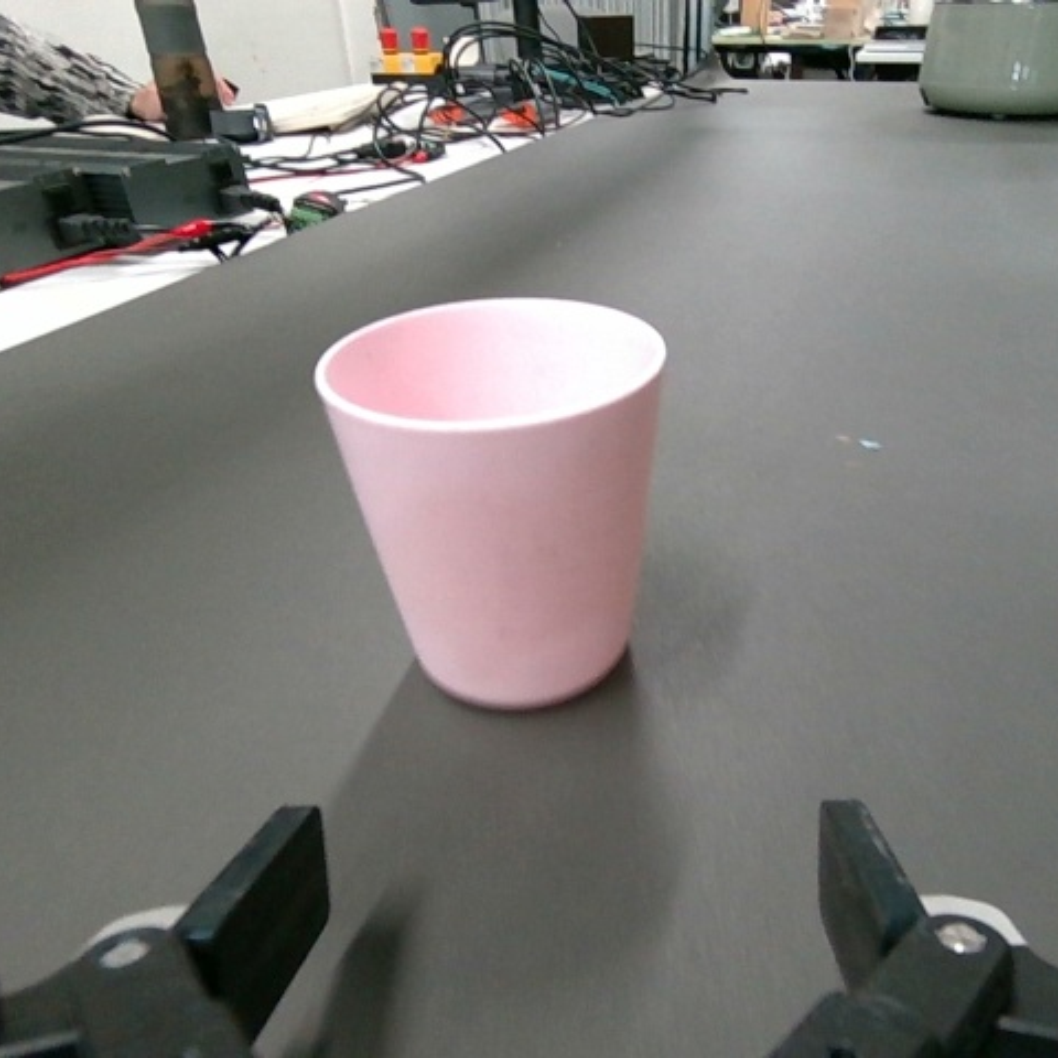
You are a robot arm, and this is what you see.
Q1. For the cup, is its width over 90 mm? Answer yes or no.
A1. no

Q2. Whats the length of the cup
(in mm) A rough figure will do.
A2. about 98 mm

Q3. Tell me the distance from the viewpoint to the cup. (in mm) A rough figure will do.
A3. about 167 mm

